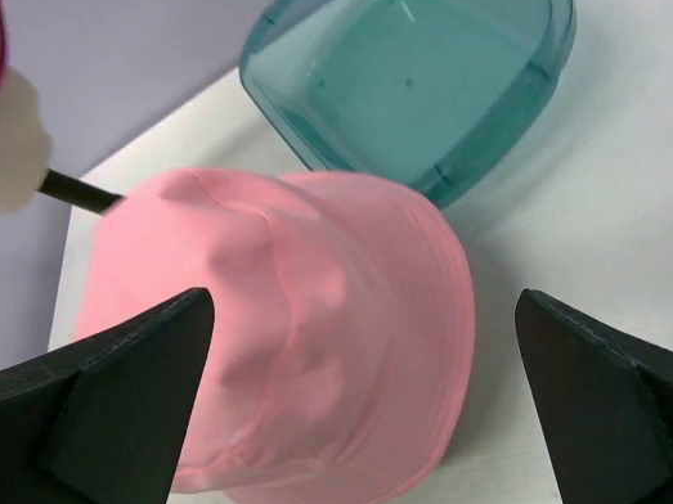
Question: Seen from the camera, which is farther off, the point at (412, 441) or the point at (89, 355)?
Answer: The point at (412, 441).

Question: What's the depth of the point at (600, 75) in this frame?
Answer: Roughly 40.5 cm.

Question: How far into the scene is the point at (67, 437), counting from the camera?
Answer: Roughly 8.1 cm.

